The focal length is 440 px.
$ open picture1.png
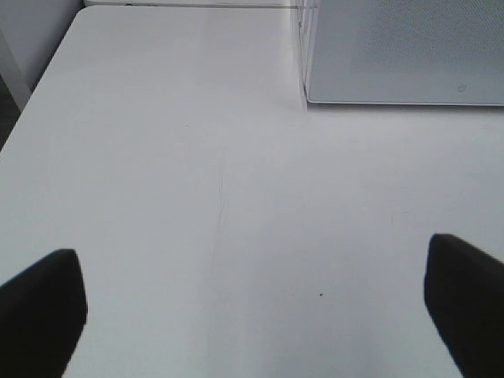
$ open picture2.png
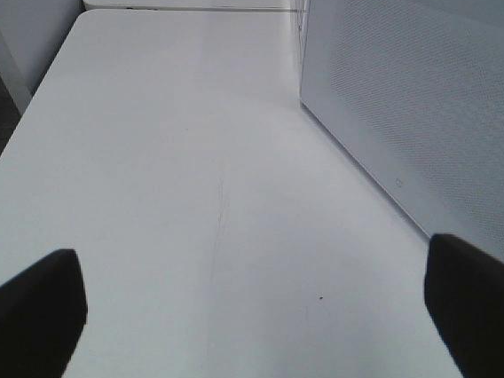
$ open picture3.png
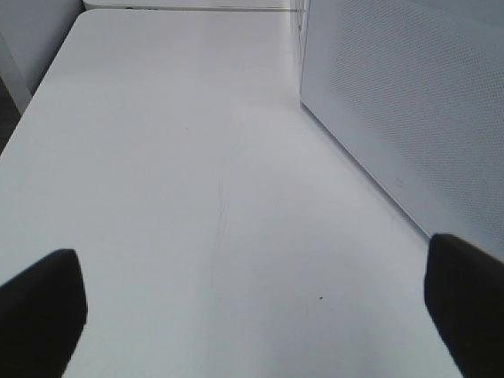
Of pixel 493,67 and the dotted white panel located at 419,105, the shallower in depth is pixel 493,67.
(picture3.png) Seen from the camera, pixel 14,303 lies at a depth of 9.2 cm.
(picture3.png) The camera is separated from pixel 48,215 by 42.7 cm.
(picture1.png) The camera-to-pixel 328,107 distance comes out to 51.4 cm.
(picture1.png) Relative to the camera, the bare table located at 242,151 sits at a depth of 47.4 cm.
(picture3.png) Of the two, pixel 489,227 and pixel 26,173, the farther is pixel 26,173.
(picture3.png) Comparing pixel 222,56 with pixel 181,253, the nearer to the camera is pixel 181,253.
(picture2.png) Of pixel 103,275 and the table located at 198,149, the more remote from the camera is the table located at 198,149.
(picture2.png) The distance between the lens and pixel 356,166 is 46.2 cm.
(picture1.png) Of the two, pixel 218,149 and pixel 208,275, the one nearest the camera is pixel 208,275.
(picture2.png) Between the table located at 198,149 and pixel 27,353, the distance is 39.2 cm.
